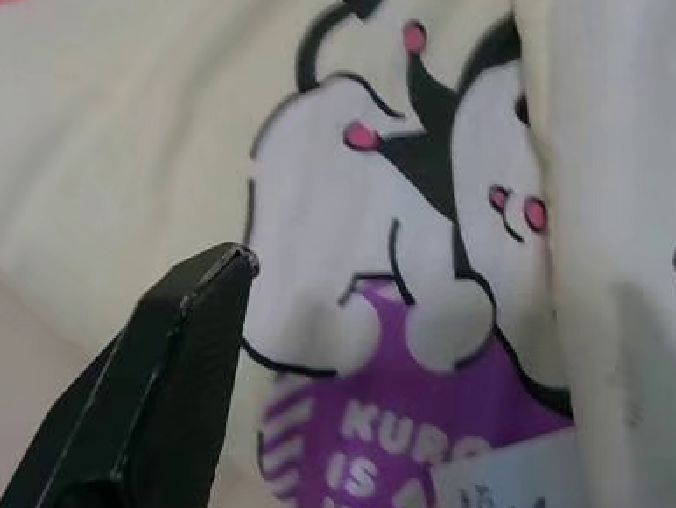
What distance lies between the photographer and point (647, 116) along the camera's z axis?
189 millimetres

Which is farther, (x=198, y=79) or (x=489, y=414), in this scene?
(x=198, y=79)

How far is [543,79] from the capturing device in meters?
0.207

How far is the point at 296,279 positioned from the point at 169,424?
13.4 cm

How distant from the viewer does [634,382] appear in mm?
175

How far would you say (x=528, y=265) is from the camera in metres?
0.207

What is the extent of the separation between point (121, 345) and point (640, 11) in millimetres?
176

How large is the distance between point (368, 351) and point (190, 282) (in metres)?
0.112

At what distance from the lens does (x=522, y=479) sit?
0.183 meters

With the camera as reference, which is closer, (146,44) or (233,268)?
(233,268)

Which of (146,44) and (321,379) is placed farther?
(146,44)

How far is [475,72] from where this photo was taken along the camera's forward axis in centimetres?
22.6

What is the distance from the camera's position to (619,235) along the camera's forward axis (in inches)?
7.24

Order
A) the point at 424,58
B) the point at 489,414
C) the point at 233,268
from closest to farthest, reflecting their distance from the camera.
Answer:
the point at 233,268 → the point at 489,414 → the point at 424,58

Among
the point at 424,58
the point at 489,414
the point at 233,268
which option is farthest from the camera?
the point at 424,58

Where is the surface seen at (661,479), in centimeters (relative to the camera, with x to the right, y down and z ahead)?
(7.9, 5.5, 17.0)

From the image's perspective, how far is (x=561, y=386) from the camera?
0.193 metres

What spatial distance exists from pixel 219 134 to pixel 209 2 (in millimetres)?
46

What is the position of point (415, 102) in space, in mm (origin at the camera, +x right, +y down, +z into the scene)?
(25, -49, 225)

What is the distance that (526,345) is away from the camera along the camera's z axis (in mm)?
198

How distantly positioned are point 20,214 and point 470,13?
164mm

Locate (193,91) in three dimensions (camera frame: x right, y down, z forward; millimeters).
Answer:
(-49, -55, 242)

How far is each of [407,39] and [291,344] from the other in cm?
10.7
